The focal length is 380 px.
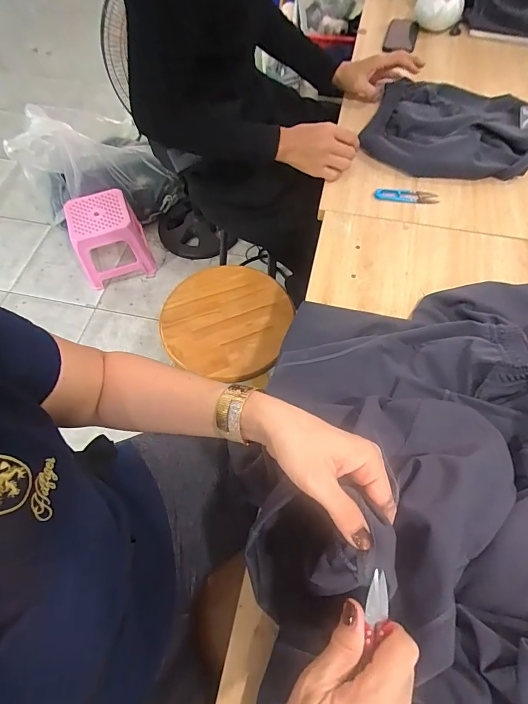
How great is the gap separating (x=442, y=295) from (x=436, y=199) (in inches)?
9.34

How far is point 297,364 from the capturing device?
550mm

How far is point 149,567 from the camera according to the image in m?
0.40

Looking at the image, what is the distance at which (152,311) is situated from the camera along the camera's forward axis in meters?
1.51

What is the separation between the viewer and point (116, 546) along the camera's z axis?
31.0 centimetres

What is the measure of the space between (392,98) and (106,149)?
1.04 metres

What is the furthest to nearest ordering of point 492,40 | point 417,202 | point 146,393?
point 492,40 → point 417,202 → point 146,393

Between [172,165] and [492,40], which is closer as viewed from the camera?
[172,165]

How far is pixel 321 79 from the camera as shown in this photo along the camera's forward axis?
3.508 ft

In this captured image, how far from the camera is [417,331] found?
565 mm

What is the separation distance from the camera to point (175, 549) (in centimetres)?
44.8

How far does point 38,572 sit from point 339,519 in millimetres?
192

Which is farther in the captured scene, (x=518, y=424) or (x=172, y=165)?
(x=172, y=165)

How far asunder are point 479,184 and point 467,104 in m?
0.23

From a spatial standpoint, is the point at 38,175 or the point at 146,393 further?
the point at 38,175

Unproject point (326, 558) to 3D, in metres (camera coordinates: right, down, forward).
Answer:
(0.046, 0.152, 0.282)

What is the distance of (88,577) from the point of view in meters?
0.27

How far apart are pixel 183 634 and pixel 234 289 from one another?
614mm

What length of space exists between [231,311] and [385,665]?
653 mm

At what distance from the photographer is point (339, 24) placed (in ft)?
4.37

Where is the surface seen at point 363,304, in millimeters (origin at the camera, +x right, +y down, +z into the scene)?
(164, -77, 629)

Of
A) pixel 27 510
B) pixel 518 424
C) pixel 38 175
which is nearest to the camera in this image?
pixel 27 510

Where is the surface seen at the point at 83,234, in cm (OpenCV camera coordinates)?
(-64.0, -41.7, 136.0)
